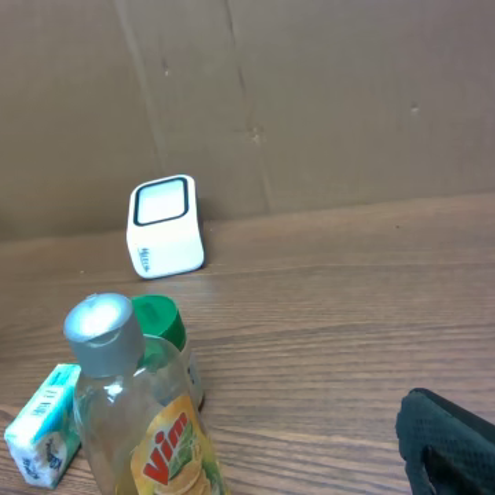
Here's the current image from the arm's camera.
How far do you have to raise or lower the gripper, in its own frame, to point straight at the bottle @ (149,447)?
Down 9.2 centimeters.
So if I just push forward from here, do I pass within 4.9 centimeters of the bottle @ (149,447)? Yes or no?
No.
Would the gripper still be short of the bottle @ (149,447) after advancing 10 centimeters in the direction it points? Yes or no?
No.
